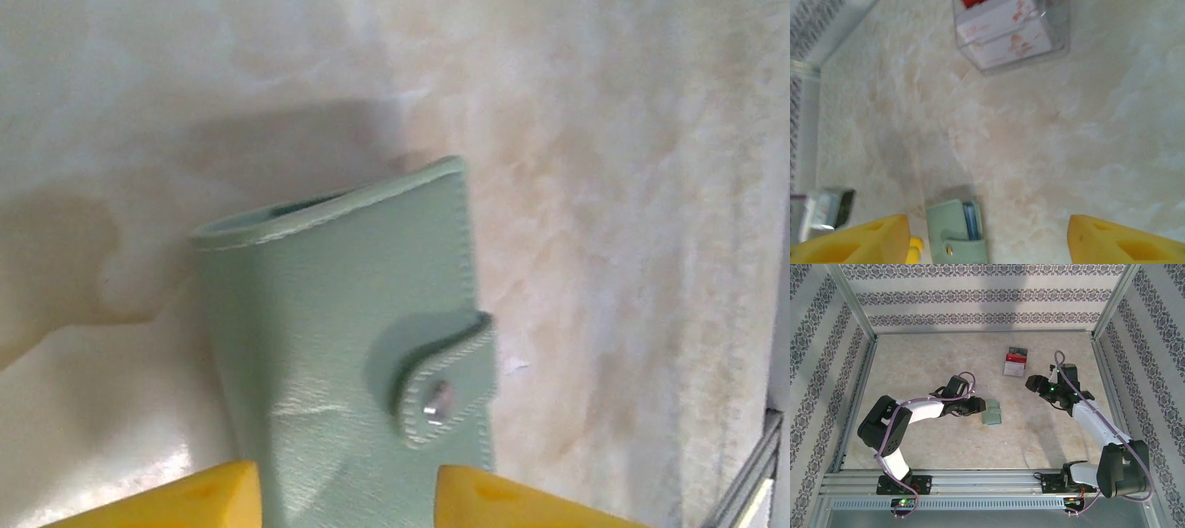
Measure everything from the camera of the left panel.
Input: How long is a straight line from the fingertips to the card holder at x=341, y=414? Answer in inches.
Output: I estimate 0.8 inches.
